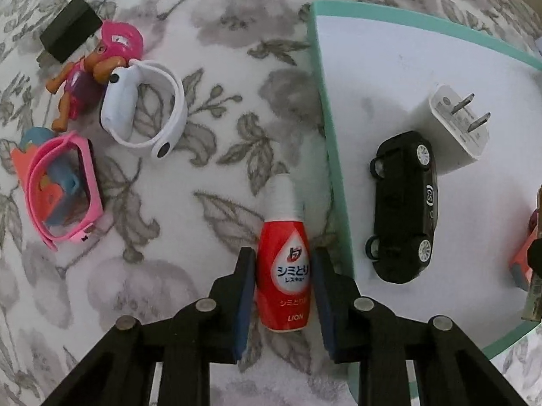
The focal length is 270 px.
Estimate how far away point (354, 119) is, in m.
0.147
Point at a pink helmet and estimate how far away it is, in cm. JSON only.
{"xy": [122, 40], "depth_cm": 12.0}
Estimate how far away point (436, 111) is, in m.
0.106
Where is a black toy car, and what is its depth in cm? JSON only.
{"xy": [402, 166], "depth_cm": 11.5}
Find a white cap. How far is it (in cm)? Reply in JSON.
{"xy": [282, 205], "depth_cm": 12.7}
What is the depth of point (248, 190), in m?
0.139
